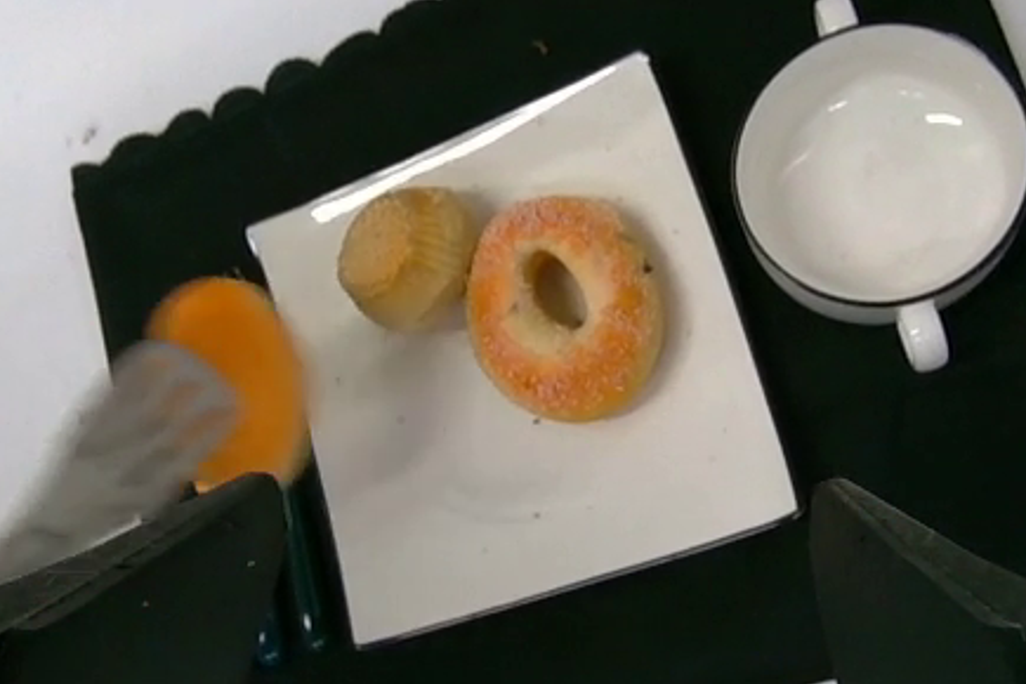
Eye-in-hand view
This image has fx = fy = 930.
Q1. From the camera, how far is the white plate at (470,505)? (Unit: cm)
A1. Estimated at 41.9 cm.

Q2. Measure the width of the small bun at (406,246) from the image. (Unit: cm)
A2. I'd put it at 6.4 cm.

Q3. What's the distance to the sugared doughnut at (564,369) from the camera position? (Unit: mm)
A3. It's 378 mm away.

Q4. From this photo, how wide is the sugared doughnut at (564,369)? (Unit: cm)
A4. Somewhere near 8.3 cm.

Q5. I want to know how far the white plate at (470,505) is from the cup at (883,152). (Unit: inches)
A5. Just about 9.2 in.

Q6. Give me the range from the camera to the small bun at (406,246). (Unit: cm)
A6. 39.1 cm, roughly.

